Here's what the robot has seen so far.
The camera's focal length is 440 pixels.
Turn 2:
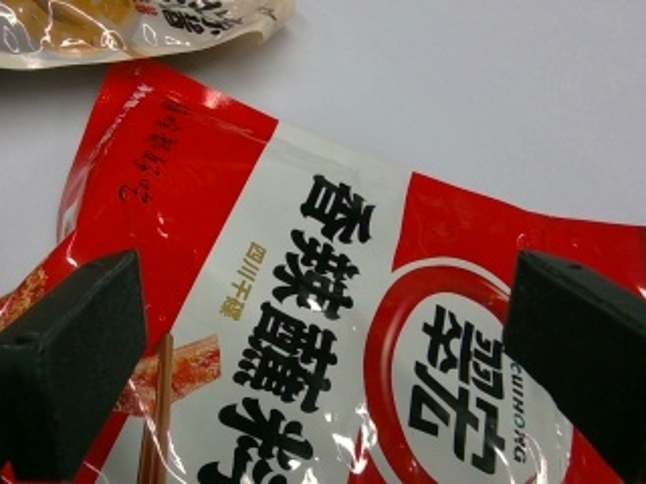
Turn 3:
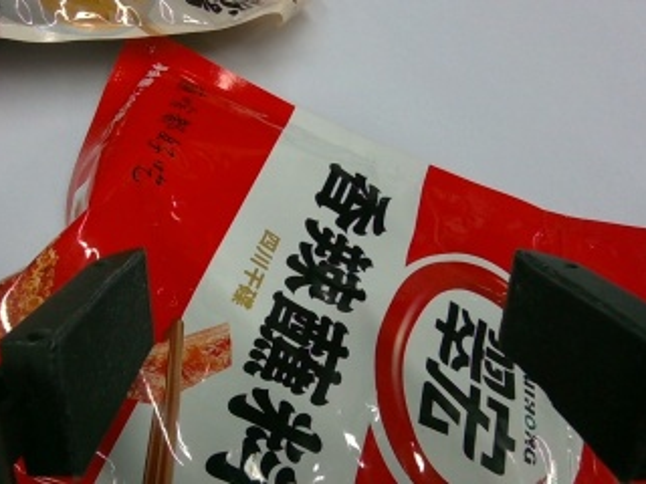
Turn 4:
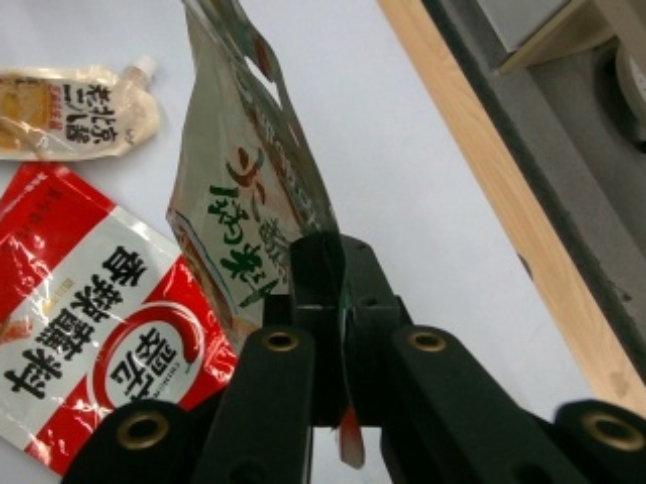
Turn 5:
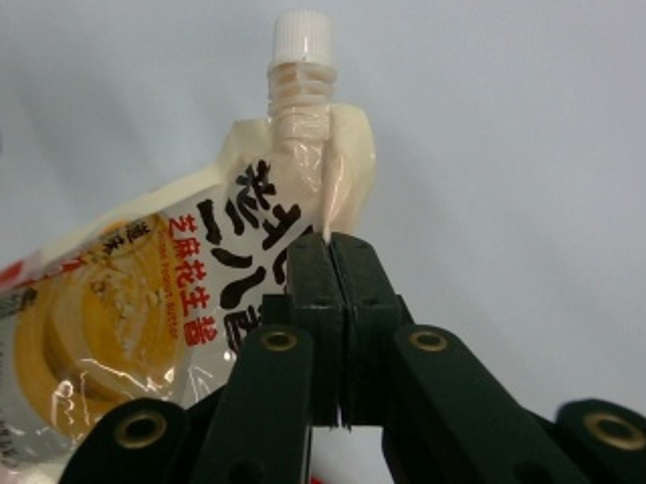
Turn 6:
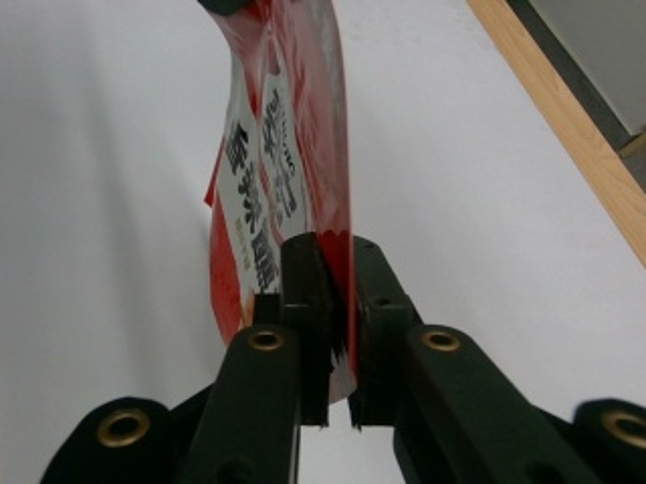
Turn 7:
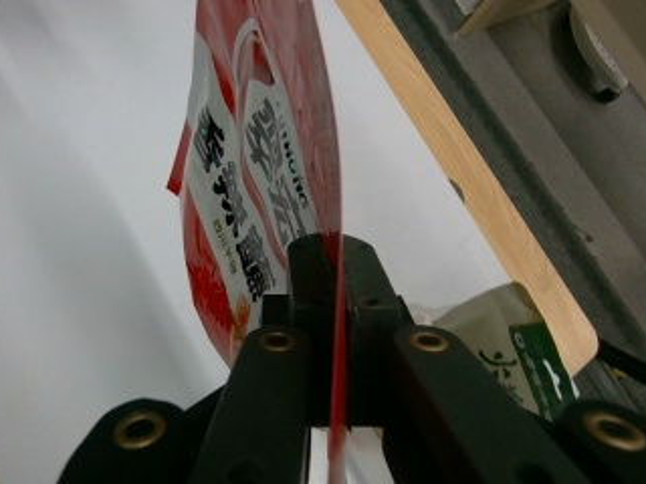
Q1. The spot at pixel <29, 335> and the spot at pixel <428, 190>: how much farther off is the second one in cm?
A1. 18.5

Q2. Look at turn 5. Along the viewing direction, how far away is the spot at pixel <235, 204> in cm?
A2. 12.6

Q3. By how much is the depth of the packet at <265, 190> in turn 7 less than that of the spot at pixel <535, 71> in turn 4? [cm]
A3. 142.7

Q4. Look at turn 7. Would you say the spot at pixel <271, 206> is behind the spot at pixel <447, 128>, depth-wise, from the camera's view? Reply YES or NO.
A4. NO

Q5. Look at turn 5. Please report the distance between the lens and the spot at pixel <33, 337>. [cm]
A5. 12.2

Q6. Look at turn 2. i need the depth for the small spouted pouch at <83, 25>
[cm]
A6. 15.3

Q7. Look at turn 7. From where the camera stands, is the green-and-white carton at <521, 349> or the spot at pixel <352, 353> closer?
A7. spot at pixel <352, 353>

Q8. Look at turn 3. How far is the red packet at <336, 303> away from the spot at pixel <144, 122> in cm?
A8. 8.1

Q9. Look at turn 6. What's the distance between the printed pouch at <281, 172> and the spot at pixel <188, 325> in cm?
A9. 18.0

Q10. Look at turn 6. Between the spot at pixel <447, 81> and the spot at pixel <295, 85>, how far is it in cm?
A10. 38.7

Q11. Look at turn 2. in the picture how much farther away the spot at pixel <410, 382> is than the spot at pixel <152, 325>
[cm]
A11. 2.3

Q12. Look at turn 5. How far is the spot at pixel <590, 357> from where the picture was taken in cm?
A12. 16.9

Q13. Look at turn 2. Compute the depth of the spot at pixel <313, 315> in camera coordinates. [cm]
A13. 13.4

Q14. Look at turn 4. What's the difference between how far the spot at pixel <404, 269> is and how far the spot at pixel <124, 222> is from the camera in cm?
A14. 8.3

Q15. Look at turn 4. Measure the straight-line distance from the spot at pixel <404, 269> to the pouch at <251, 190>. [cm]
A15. 28.1

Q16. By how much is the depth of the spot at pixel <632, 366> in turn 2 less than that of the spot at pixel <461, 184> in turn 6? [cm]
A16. 32.4

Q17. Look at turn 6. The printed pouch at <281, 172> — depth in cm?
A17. 13.4

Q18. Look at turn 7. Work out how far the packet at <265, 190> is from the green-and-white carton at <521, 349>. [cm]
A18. 24.4

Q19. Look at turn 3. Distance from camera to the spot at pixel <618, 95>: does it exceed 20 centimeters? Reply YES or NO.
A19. YES

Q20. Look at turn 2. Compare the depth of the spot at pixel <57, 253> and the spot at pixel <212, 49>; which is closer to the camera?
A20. spot at pixel <57, 253>

